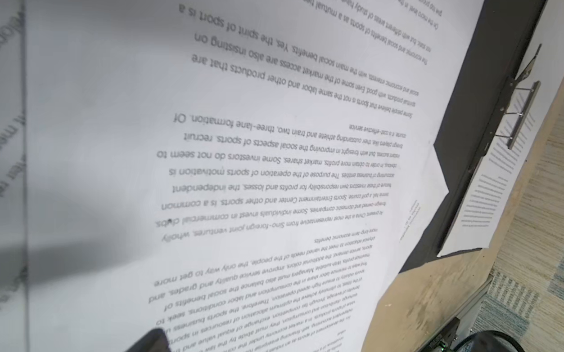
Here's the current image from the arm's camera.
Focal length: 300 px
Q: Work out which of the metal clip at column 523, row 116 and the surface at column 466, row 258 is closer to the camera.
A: Should be the metal clip at column 523, row 116.
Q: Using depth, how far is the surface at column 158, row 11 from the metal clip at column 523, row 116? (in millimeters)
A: Roughly 340 millimeters.
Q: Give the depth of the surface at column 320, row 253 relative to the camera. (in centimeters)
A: Approximately 18.5 centimeters.
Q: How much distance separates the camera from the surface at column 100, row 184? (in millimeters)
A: That's 105 millimeters.
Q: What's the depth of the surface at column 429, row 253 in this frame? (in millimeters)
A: The camera is 314 millimeters from the surface at column 429, row 253.
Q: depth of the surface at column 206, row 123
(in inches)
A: About 4.6 inches.
